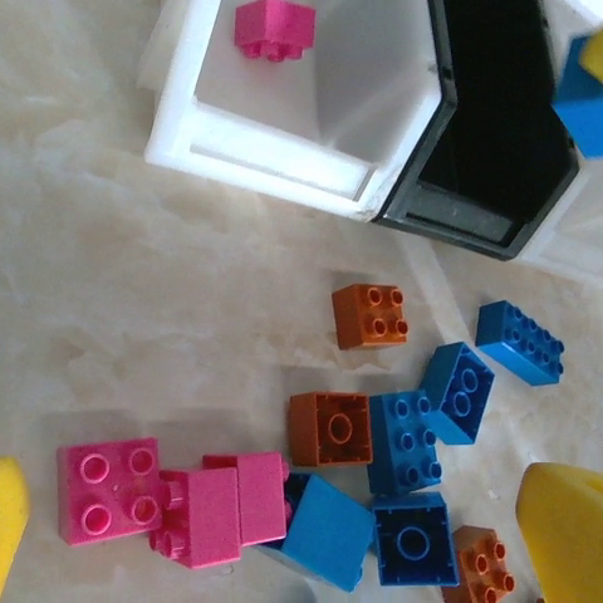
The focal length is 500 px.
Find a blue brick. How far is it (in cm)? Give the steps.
Position in the image: (415, 547)
Edge pixels: (375, 545), (451, 537)
Apparent span = √((451 − 375)² + (545 − 537)²) = 76 px
True span ≈ 3.2 cm
Distance = focal length × true span ÷ apparent span = 500 × 3.2 ÷ 76 = 21.1 cm
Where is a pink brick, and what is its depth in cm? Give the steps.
Position in the image: (109, 486)
Edge pixels: (59, 496), (161, 487)
Apparent span = √((161 − 59)² + (496 − 487)²) = 102 px
True span ≈ 3.4 cm
Distance = focal length × true span ÷ apparent span = 500 × 3.4 ÷ 102 = 16.7 cm
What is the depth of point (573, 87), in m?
0.221
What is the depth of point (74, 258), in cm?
20.0
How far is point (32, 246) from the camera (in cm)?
19.2
